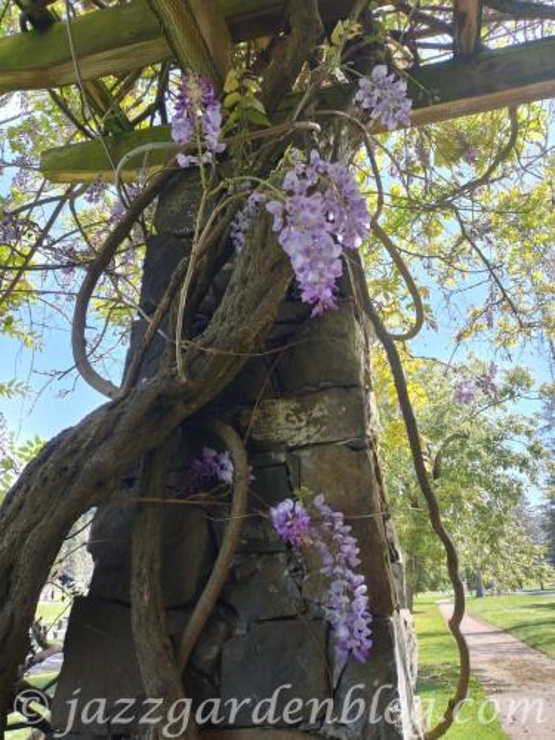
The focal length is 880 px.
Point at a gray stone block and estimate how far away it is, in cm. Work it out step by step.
Location: (307, 419)
Endpoints: (240, 426), (366, 412)
Apparent size = √((366 - 240)² + (426 - 412)²) = 127 px
True size ≈ 27.0 cm
Depth = focal length · true size / apparent size = 880 · 27.0 / 127 = 187.1 cm
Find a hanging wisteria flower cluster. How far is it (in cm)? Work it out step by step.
Location: (332, 569)
Endpoints: (298, 500), (367, 657)
Apparent size = √((367 - 298)² + (657 - 500)²) = 171 px
True size ≈ 33.2 cm
Depth = focal length · true size / apparent size = 880 · 33.2 / 171 = 170.9 cm
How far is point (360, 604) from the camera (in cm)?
163.9
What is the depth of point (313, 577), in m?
1.73
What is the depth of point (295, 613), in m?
1.71
